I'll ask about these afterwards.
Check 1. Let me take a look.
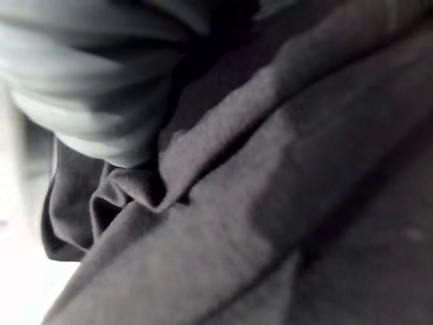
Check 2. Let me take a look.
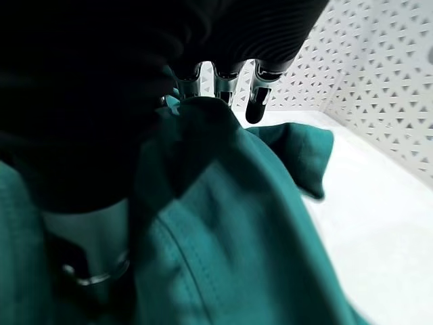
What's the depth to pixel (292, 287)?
73 mm
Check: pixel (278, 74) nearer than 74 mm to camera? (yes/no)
No
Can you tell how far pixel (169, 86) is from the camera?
70 mm
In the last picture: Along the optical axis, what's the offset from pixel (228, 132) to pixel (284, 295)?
-31 mm
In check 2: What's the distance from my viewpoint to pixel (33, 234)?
104 mm
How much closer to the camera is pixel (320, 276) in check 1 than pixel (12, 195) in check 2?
67 mm
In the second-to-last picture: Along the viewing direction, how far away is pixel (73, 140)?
72 mm
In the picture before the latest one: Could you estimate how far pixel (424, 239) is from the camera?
42 mm
